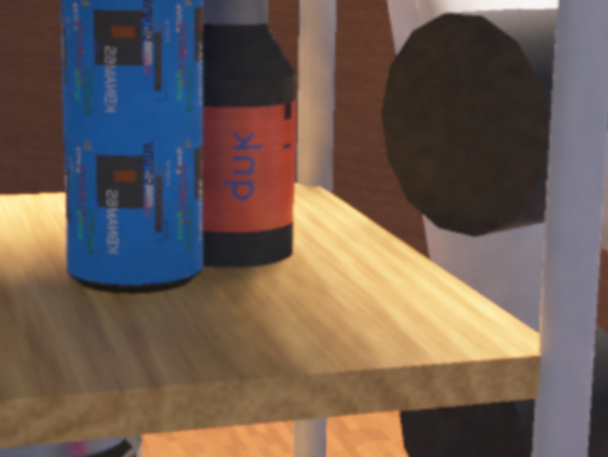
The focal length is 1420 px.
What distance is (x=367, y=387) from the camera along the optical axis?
0.46 m

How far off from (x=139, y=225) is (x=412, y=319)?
107 mm

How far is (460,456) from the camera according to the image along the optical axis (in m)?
0.84

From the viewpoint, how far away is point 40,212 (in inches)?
26.48

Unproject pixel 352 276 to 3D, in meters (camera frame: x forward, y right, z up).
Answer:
(0.571, 0.019, -0.019)

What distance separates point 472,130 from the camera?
2.090 feet

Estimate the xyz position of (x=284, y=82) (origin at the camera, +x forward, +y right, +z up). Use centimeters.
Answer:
(57.4, -0.8, 5.9)

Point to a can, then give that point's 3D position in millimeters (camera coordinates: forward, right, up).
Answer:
[132, 107], at (520, -63, 44)

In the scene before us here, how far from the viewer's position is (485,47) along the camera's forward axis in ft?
2.05

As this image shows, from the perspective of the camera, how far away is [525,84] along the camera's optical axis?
61.0 cm

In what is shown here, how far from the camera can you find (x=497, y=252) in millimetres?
837

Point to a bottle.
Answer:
(245,132)

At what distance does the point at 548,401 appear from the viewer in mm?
477
